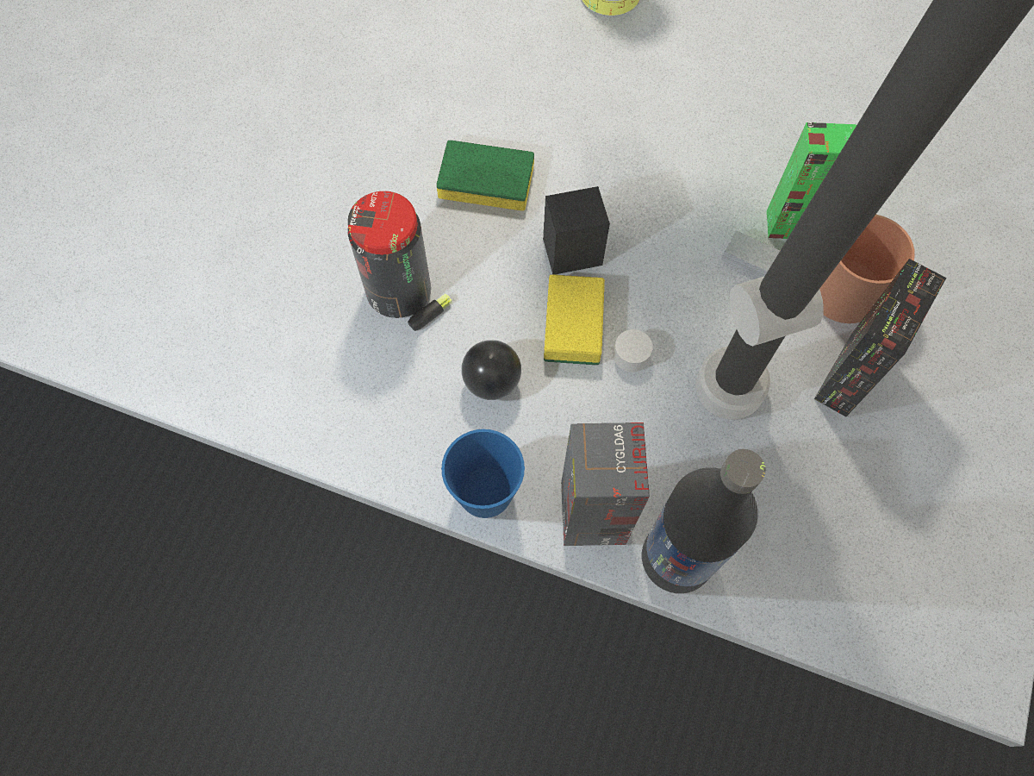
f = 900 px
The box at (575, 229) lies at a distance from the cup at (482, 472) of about 28.6cm.
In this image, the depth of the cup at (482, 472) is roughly 97.9cm.
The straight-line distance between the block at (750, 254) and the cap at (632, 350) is 19.5cm.
